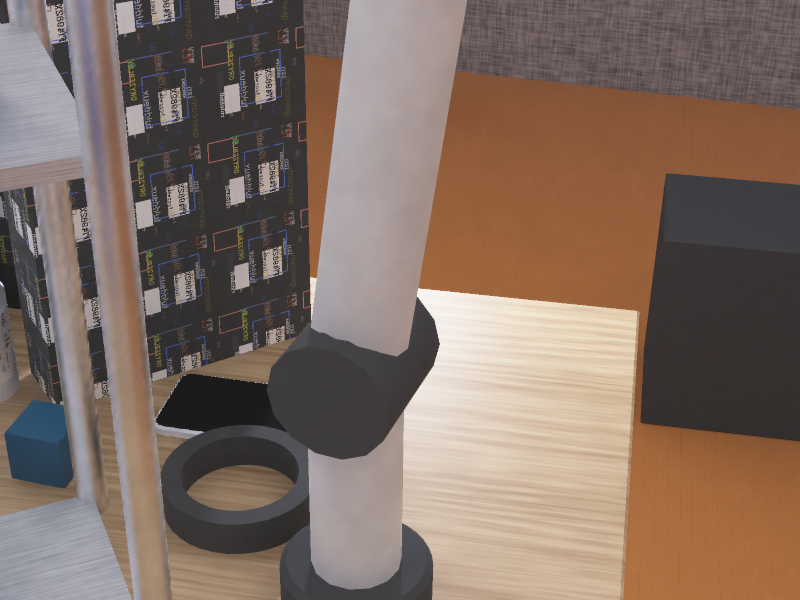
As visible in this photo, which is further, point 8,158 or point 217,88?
point 217,88

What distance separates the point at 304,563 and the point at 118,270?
263 mm

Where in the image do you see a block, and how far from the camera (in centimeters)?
(40,445), 90.0 centimeters

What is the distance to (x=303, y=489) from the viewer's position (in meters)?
0.881

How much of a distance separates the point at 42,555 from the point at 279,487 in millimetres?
160

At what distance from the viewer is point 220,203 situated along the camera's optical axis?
38.57 inches

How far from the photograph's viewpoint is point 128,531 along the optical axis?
698 millimetres

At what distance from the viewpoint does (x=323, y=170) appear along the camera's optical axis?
2.842m

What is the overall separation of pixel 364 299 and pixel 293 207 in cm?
34.4

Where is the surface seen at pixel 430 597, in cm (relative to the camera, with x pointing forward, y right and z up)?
(81.3, 1.8, -17.4)

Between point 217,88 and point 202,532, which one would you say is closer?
point 202,532

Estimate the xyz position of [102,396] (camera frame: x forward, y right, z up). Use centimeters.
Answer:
(100.2, -21.5, -7.0)

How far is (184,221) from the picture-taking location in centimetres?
97.1

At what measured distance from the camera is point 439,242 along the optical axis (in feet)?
8.501

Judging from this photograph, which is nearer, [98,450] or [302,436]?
[302,436]

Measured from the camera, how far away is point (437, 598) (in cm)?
83.3

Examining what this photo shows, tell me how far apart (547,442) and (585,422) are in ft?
0.123

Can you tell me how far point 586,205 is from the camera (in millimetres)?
2725
